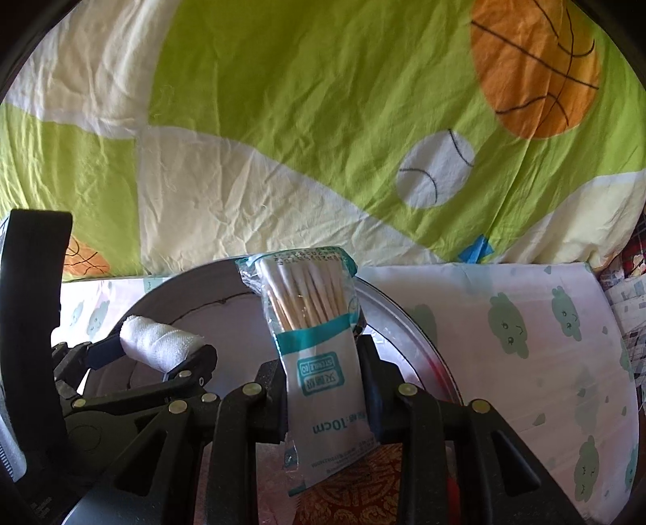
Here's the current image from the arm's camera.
Q1. Could you work out the distance between the spot at pixel (442,187) and the spot at pixel (513,189) (centimeters)?
A1. 7.2 cm

Q2. The spot at pixel (209,162) and the spot at pixel (155,402): which one is nearer to the camera?
A2. the spot at pixel (155,402)

Q3. Distance from camera to the spot at pixel (442,187): does it exceed 10 cm?
A3. yes

Q4. Less than 30 cm between the lens and the spot at pixel (323,99)?
A4. yes

Q5. Estimate the camera's range to the spot at pixel (403,104). Give it in centimeters.
A5. 12.8 cm

